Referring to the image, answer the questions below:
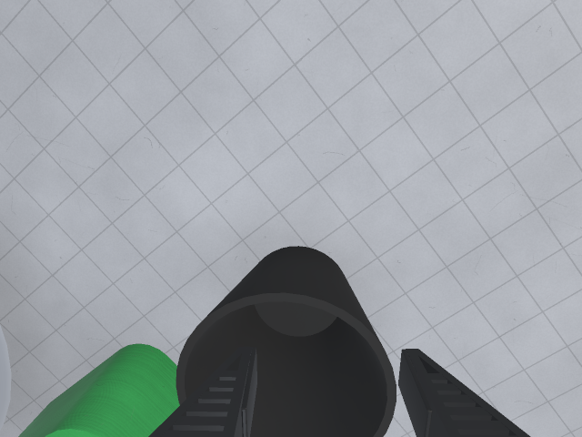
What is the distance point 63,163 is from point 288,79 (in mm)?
120

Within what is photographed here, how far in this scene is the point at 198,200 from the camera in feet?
0.64

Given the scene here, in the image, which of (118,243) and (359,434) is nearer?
(359,434)

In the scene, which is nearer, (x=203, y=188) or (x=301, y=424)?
(x=301, y=424)

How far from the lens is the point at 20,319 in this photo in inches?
8.72

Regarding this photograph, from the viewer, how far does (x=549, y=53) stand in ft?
0.54

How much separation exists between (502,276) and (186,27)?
18.9 centimetres

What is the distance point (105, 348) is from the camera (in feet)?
0.73

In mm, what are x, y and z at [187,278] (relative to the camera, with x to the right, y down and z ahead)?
(-55, 32, 206)

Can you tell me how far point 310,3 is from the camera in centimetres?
16.6

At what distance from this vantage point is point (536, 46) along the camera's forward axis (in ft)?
0.54

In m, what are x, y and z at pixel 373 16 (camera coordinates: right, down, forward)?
(0.035, -0.086, 0.166)

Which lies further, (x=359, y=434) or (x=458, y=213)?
(x=458, y=213)

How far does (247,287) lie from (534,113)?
0.14 m

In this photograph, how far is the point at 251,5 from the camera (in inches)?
6.63

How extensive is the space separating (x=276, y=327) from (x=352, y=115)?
0.373ft

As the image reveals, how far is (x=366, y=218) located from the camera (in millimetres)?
190
